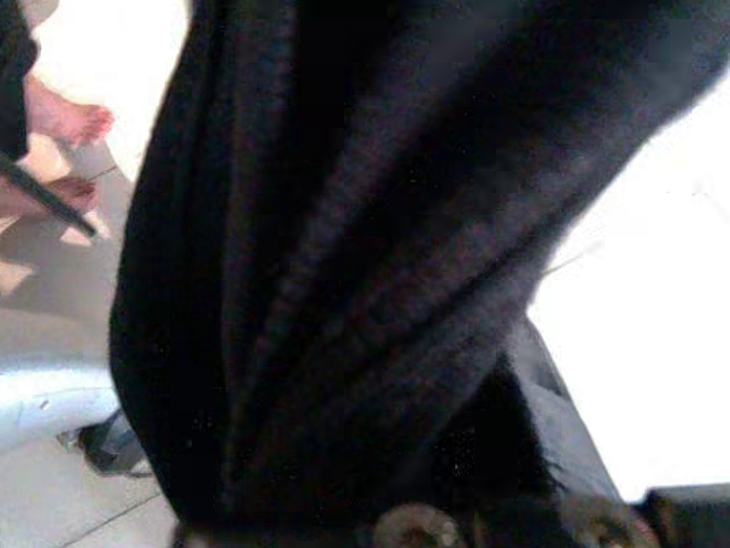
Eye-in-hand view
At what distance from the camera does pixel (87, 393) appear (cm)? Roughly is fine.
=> Its depth is about 35 centimetres.
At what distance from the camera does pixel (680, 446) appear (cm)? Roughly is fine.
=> Its depth is about 66 centimetres.
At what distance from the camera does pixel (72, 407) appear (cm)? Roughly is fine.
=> Its depth is about 34 centimetres.
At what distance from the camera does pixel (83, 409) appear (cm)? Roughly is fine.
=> Its depth is about 35 centimetres.
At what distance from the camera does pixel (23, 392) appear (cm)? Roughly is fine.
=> Its depth is about 31 centimetres.
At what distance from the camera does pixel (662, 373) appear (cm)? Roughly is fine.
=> Its depth is about 69 centimetres.
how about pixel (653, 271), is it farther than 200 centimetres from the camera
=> no
